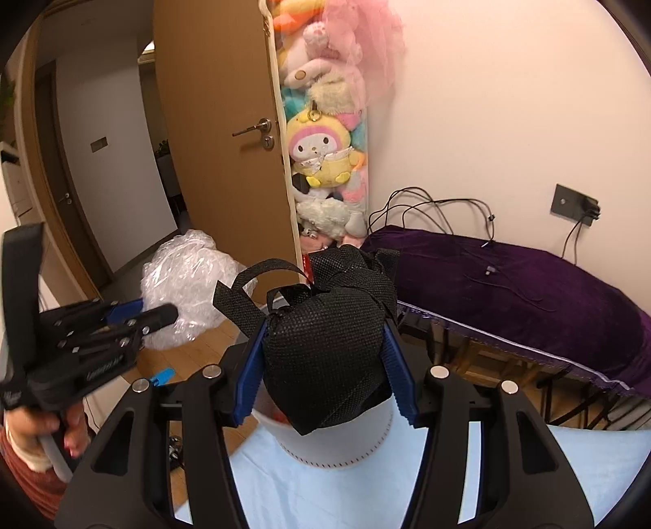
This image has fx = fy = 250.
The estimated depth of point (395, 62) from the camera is 53 cm.
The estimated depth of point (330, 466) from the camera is 33 cm.
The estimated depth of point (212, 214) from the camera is 123 cm.
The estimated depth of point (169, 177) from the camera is 228 cm.
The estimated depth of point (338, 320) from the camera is 11 cm.
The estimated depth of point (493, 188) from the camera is 58 cm.
